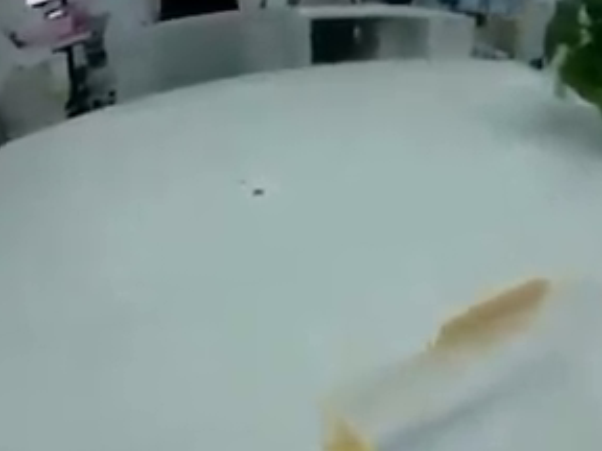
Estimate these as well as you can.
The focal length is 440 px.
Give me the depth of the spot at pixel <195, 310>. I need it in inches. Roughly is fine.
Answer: 12 in.
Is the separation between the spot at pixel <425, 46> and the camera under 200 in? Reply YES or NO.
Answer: YES.
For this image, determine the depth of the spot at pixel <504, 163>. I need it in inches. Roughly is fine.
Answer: 19 in.
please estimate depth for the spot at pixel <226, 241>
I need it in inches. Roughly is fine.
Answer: 15 in.
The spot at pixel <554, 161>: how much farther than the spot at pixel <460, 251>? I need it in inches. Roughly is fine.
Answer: 6 in.
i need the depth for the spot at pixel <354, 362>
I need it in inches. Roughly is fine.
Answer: 10 in.
